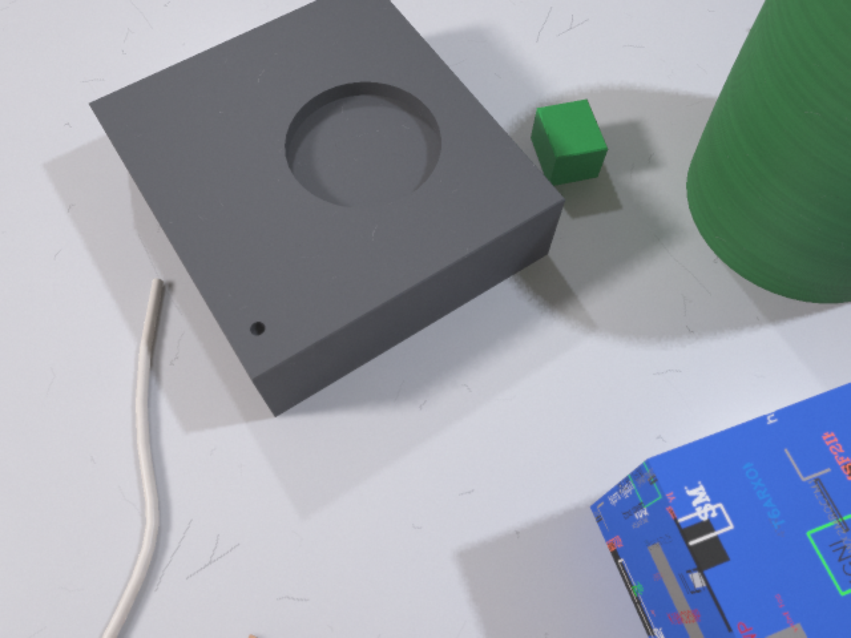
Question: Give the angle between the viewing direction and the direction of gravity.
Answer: 25 deg.

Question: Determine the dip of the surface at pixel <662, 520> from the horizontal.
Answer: 90 deg.

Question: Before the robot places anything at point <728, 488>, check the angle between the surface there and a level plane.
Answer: 0 deg.

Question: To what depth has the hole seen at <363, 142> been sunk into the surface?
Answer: 0.6cm.

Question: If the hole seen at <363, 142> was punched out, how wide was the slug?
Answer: 5.2cm.

